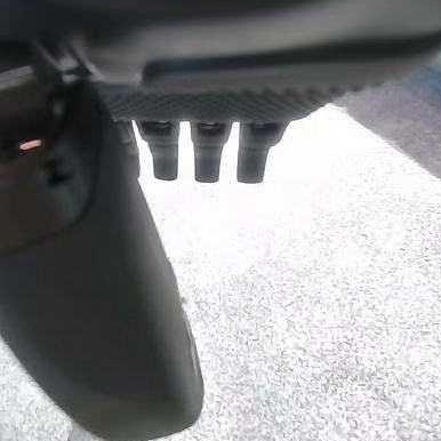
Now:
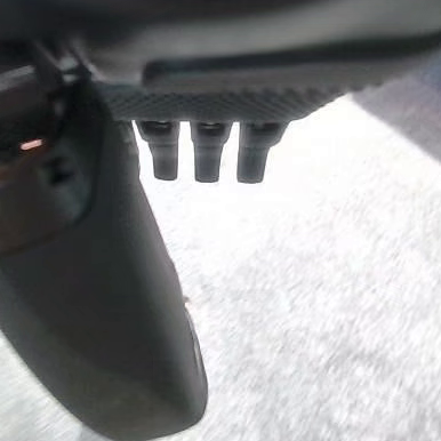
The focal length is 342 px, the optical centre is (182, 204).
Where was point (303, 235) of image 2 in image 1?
[299, 250]
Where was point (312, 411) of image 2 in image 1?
[311, 435]
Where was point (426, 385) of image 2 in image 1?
[427, 408]
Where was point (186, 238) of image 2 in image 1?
[179, 251]
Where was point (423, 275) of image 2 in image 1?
[422, 292]
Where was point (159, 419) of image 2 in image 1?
on the gripper
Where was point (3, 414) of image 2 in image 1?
out of view
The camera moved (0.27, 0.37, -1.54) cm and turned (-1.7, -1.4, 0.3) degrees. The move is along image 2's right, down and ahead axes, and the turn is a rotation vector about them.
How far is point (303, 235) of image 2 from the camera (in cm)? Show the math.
Same point in image 1: (299, 250)
Lens distortion: small
With the camera's turn undone = (299, 250) rotated by (1.7, 1.4, -0.3) degrees = (308, 239)
Parallax in x = 308 - 303 = 5 px, too small to triangulate
Depth ≈ 51.6 cm
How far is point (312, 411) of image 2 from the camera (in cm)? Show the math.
Same point in image 1: (311, 435)
Lens distortion: small
With the camera's turn undone = (311, 435) rotated by (1.7, 1.4, -0.3) degrees = (319, 422)
Parallax in y = 422 - 411 = 11 px
Pixels from centre = 422 - 204 = 218 px
Depth = (focal length * move down - pixels from centre * move ahead) / parallax = (342 * 0.37 - 218 * (-1.54)) / 11 = (126.54 - (-335.72)) / 11 = 462.26 / 11 = 42.0 cm
